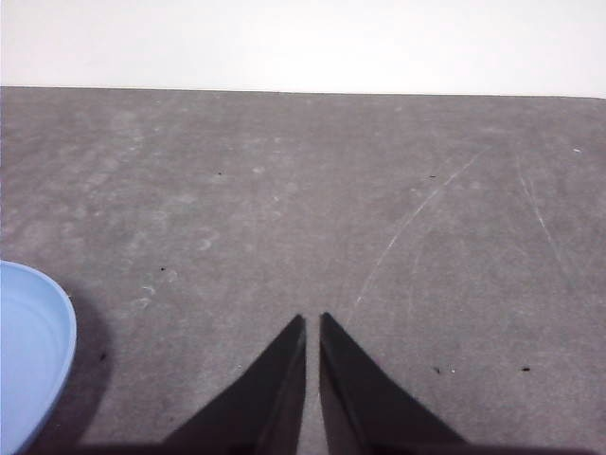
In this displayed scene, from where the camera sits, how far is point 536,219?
0.391m

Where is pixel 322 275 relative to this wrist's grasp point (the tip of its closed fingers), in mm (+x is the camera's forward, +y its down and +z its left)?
(196, 7, -8)

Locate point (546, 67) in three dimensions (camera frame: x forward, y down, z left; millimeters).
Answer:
(658, -243, -362)

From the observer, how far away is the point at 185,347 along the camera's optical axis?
0.261m

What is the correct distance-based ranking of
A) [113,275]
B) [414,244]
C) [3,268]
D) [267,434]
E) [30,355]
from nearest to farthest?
1. [267,434]
2. [30,355]
3. [3,268]
4. [113,275]
5. [414,244]

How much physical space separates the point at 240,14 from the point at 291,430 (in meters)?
0.638

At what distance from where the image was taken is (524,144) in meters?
0.532

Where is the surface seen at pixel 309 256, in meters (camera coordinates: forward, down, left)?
(0.338, 0.024, 0.001)

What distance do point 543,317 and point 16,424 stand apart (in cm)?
31.6

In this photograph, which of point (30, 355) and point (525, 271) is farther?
point (525, 271)

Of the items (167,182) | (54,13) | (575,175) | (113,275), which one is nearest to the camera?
(113,275)

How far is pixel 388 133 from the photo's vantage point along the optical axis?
0.555 m

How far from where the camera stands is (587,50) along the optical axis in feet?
2.109

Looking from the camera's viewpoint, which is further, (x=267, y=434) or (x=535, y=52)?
(x=535, y=52)

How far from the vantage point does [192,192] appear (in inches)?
16.39

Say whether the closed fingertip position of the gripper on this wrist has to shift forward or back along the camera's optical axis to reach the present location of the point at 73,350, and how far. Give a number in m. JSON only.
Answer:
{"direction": "forward", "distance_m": 0.099}

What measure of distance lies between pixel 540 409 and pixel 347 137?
0.381 metres

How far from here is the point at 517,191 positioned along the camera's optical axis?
0.431 metres

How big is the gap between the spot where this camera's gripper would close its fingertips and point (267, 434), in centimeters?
5.4

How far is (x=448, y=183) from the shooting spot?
0.443 m

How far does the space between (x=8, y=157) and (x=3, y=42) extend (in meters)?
0.298

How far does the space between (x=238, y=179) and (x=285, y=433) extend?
37.2 cm

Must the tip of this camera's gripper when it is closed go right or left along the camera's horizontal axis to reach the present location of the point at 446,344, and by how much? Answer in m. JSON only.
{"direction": "right", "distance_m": 0.084}

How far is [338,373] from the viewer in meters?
0.087

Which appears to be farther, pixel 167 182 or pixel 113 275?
pixel 167 182

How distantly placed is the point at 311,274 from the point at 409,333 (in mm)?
84

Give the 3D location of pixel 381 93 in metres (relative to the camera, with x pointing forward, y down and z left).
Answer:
(0.682, -0.212, -0.113)
